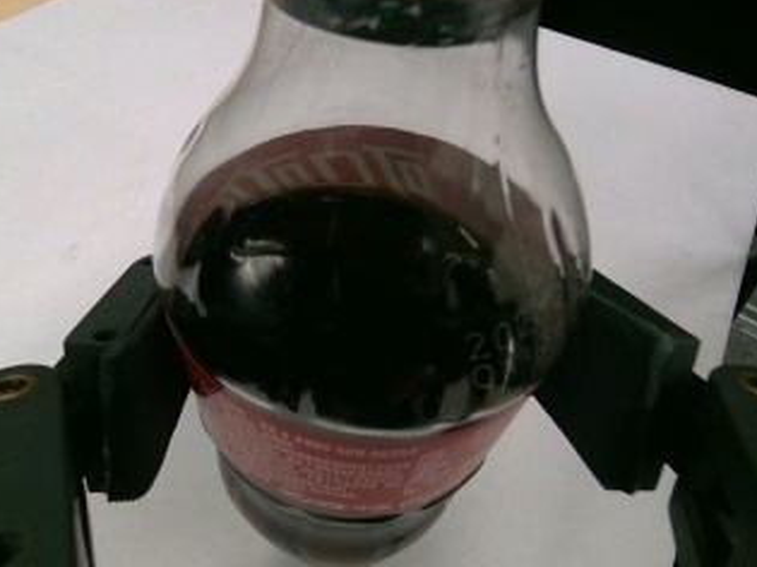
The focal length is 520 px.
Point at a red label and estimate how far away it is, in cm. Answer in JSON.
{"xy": [344, 476], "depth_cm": 7.9}
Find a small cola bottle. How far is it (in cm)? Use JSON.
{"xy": [371, 248], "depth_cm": 6.6}
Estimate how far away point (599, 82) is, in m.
0.37
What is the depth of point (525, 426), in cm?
20.3
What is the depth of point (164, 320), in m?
0.09
